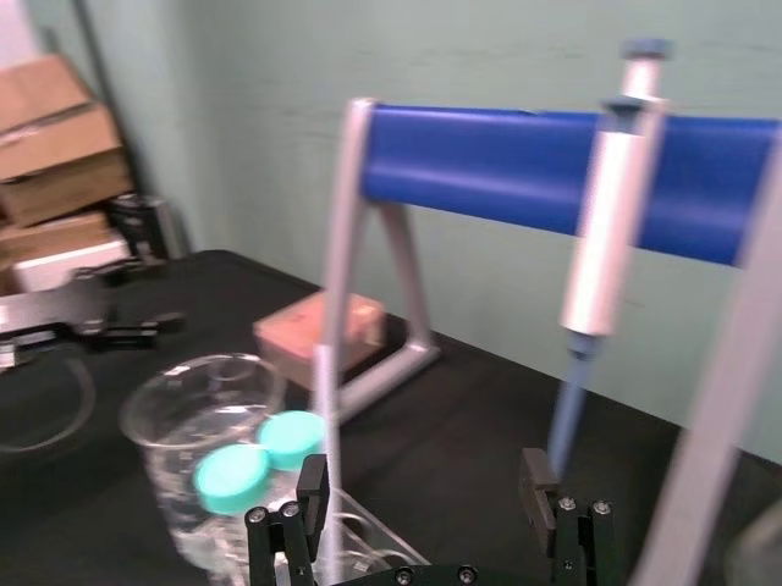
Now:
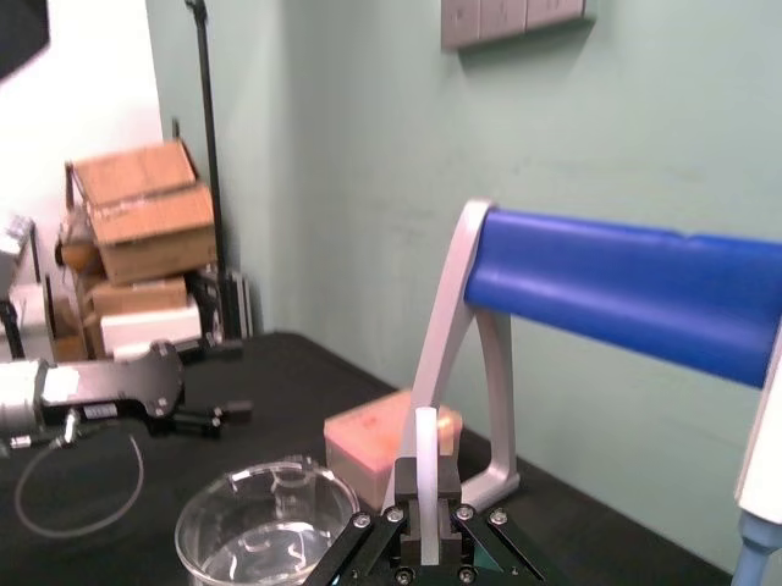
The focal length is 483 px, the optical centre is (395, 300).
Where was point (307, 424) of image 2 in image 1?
[241, 327]
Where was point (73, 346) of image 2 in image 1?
out of view
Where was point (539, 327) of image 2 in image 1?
[455, 218]
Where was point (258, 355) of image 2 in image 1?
[186, 272]
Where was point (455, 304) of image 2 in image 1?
[351, 199]
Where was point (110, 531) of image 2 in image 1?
[73, 443]
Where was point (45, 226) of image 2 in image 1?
out of view
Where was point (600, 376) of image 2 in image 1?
[511, 256]
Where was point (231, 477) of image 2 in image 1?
[170, 372]
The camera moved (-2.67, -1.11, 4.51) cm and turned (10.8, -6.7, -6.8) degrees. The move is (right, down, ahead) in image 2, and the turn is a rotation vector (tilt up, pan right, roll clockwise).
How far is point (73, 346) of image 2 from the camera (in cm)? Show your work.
Match in image 1: out of view, so can't triangulate
Depth ≈ 202.5 cm
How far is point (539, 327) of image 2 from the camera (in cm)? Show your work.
Match in image 1: (455, 218)
Lens distortion: small
With the camera's turn undone = (455, 218) rotated by (-10.8, 6.7, 6.8) degrees = (516, 320)
Parallax in x = 516 − 539 = -23 px
Pixels from centre = 516 − 395 = 121 px
Depth = (focal length × move right − pixels from centre × move ahead) ÷ parallax = (483 × (-2.67) − 121 × 4.51) ÷ (-23) = (-1289.61 − 545.71) ÷ (-23) = -1835.32 ÷ (-23) = 79.8 cm
